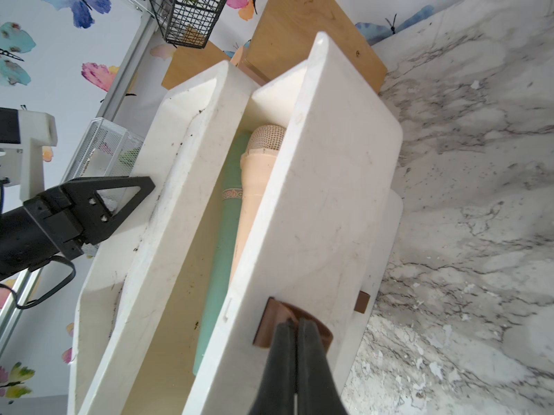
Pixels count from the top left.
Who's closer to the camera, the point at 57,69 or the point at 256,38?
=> the point at 256,38
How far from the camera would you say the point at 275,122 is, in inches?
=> about 7.5 inches
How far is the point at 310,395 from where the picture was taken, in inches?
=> about 2.4 inches
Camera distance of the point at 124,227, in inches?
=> about 11.5 inches
